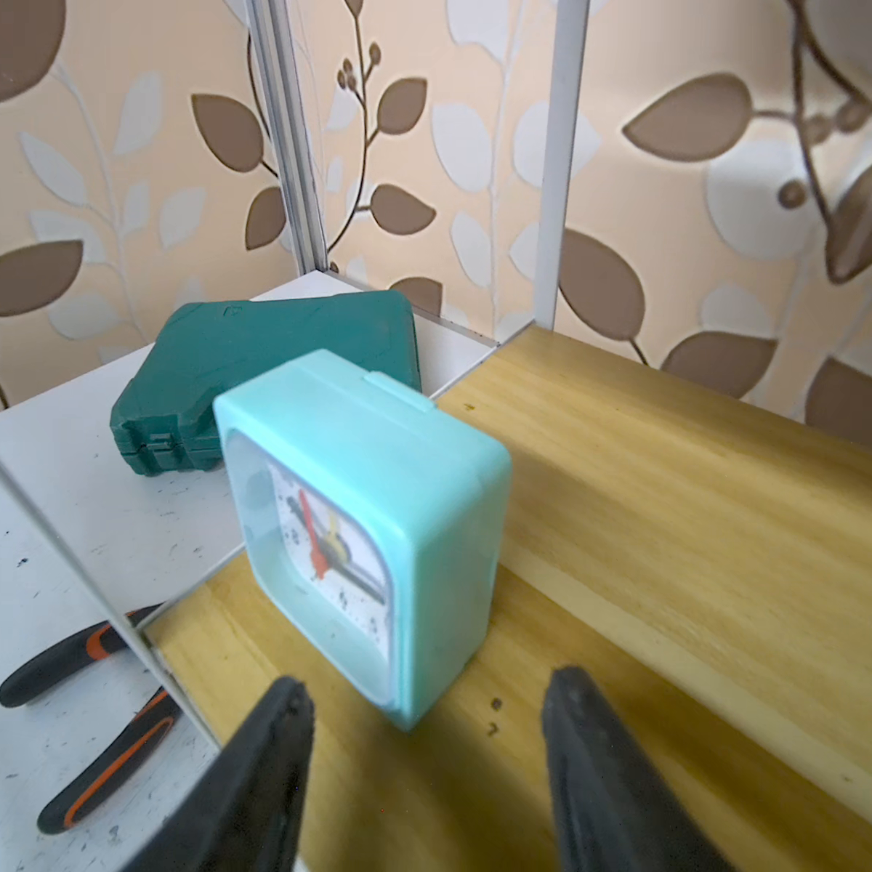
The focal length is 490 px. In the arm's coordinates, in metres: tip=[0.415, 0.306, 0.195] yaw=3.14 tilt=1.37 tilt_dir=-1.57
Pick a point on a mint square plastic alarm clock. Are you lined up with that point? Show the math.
Mint square plastic alarm clock: pixel (392, 514)
Spot straight below the gripper: (426, 758)
Error right in the picture ≈ -0.004 m
Error up in the picture ≈ 0.015 m
Picture right, in the arm's axes = (cos(yaw), sin(yaw)) = (cos(3.14), sin(3.14)) = (-1.000, 0.002)
Picture up, in the arm's axes = (-sin(yaw), cos(yaw)) = (-0.002, -1.000)
Move = error right × picture right + error up × picture up = -0.004 × (-1.000, 0.002) + 0.015 × (-0.002, -1.000) = (0.004, -0.015) m
New position = tip + move = (0.415, 0.306) + (0.004, -0.015) = (0.419, 0.291) m
Distance to move = √(0.004² + (-0.015)²) = 0.016 m
Lined up (within 0.02 m)? 0.016 < 0.02, so yes
